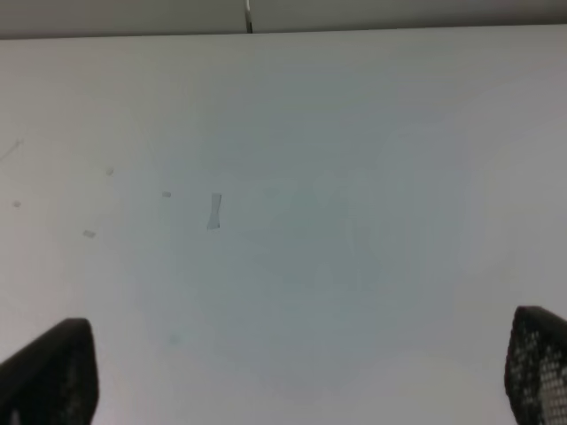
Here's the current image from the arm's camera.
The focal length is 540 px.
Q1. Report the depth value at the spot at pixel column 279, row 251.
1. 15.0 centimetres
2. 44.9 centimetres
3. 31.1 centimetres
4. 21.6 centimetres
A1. 2

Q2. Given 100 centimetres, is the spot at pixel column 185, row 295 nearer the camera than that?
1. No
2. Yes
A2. 2

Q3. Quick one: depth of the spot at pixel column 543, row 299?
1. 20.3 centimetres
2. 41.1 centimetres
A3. 2

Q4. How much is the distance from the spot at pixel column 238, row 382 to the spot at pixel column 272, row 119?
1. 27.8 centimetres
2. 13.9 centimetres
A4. 1

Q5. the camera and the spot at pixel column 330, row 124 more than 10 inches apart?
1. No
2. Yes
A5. 2

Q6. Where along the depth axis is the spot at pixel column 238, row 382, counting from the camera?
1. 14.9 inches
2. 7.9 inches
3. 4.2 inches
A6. 1

